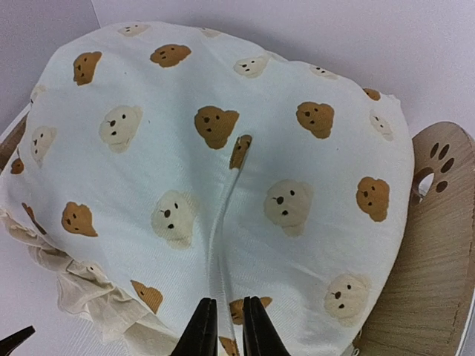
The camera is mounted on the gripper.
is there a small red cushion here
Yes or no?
No.

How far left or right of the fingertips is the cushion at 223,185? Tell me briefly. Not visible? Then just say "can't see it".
4 millimeters left, roughly.

